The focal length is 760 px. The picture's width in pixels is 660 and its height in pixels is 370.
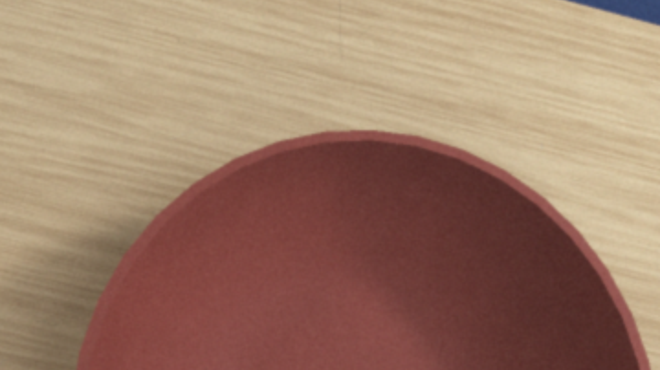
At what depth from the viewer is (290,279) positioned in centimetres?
22.6

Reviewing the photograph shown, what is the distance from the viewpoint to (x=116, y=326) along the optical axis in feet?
0.618

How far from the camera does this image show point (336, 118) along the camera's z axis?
250mm

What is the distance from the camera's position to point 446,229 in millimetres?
224

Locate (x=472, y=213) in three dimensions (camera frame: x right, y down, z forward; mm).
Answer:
(41, 8, 219)

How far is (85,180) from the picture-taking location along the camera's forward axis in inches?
9.15

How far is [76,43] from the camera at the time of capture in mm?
245

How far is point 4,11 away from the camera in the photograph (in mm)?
245

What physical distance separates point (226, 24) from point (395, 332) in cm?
11.5

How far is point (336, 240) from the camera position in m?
0.227

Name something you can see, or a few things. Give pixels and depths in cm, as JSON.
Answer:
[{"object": "bowl", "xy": [365, 354], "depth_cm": 22.5}]

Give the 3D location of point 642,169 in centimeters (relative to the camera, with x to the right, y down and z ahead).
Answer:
(10.5, -0.5, 25.9)
